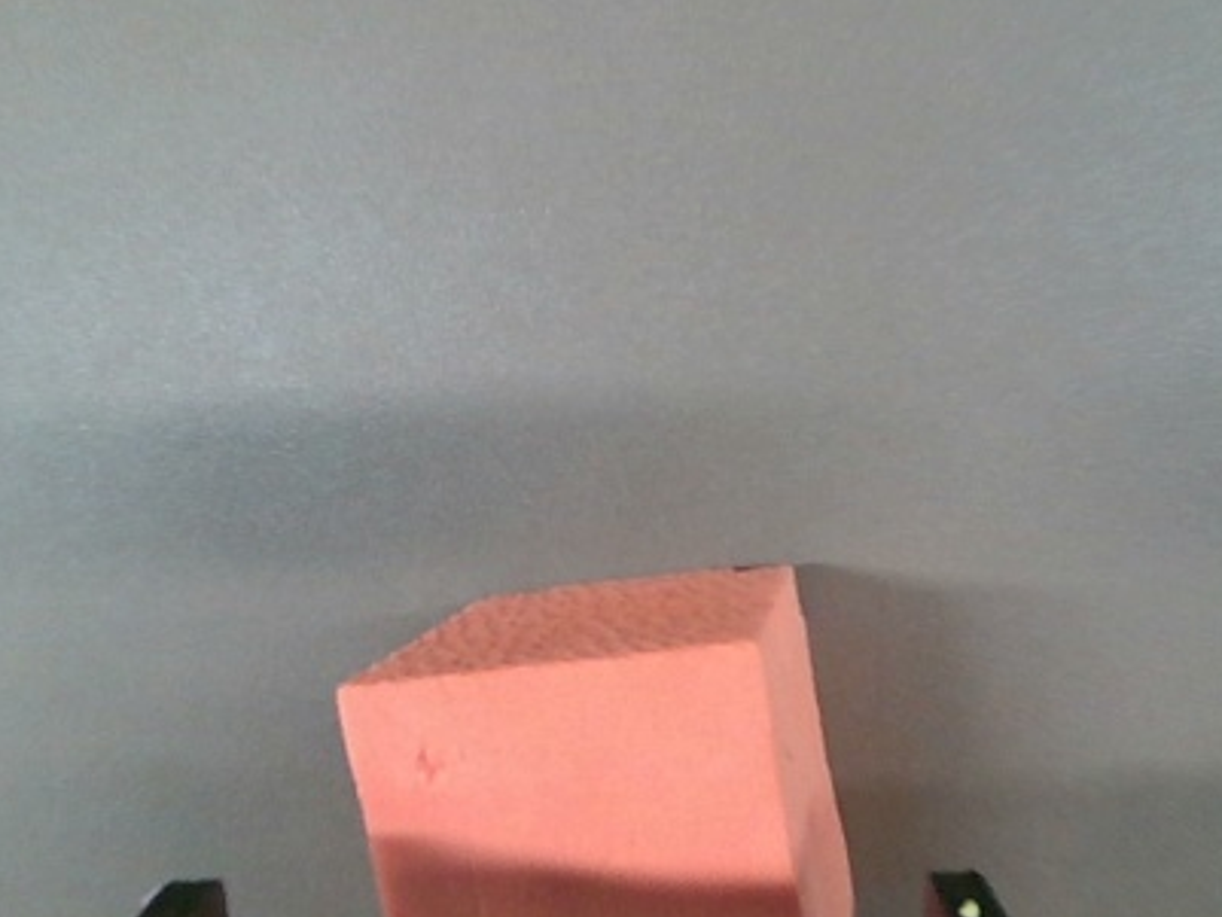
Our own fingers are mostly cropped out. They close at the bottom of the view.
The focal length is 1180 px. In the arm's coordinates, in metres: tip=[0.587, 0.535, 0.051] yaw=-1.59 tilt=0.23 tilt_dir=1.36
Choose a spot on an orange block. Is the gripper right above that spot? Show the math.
Orange block: at (607, 839)
Spot straight below the gripper: (581, 890)
Error right in the image ≈ 0.007 m
Error up in the image ≈ 0.011 m
Image right, in the arm's axes = (cos(yaw), sin(yaw)) = (cos(-1.59), sin(-1.59)) = (-0.019, -1.000)
Image up, in the arm's axes = (-sin(yaw), cos(yaw)) = (1.000, -0.019)
Move = error right * image right + error up * image up = 0.007 * (-0.019, -1.000) + 0.011 * (1.000, -0.019) = (0.011, -0.007) m
Goal = tip + move = (0.587, 0.535) + (0.011, -0.007) = (0.598, 0.528) m
Distance to move = sqrt(0.011^2 + (-0.007)^2) = 0.013 m
Lined up (within 0.02 m)? 0.013 < 0.02, so yes
